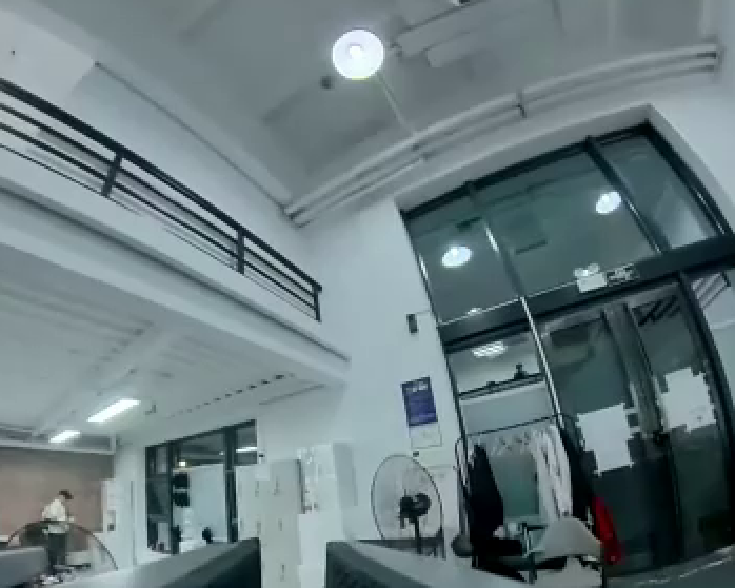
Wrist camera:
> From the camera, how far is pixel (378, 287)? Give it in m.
4.08
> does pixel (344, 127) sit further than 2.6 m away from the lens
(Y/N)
Y
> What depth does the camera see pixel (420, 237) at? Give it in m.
4.64
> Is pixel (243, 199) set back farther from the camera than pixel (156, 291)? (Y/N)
Y
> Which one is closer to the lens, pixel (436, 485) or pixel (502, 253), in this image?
pixel (436, 485)
